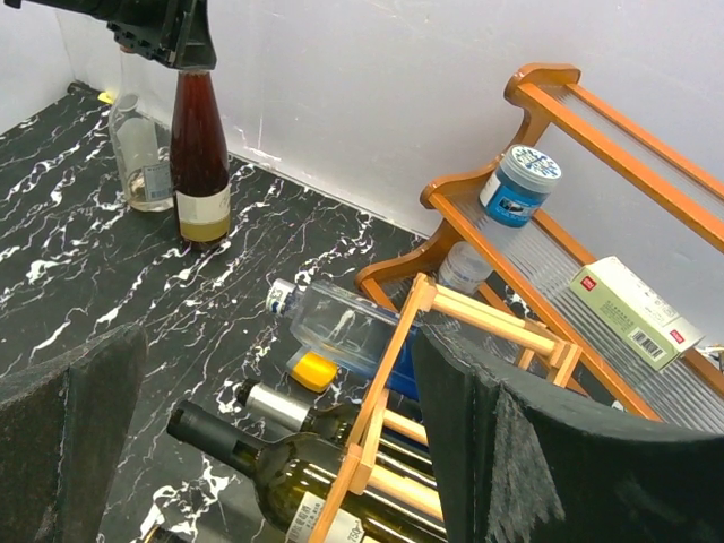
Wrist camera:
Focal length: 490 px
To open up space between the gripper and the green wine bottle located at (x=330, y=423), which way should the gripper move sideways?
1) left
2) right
1

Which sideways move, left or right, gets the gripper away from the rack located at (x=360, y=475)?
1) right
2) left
2

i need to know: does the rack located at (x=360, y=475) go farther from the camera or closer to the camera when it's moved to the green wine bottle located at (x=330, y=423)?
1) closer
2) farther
2

